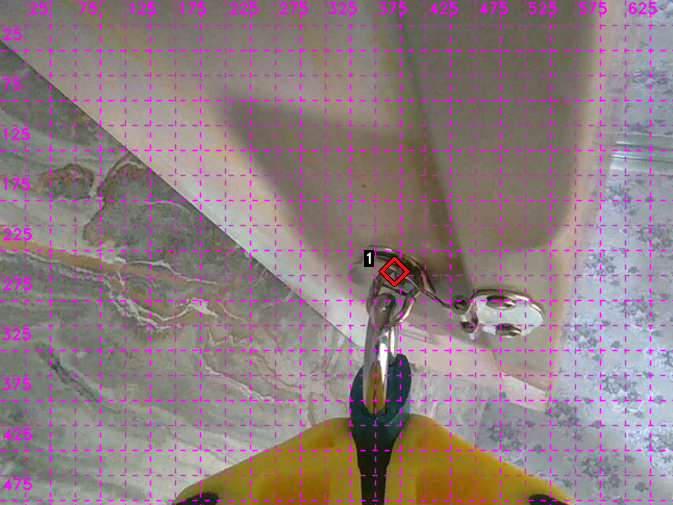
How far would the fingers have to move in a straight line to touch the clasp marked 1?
The fingertips are 38 mm from the clasp marked 1.
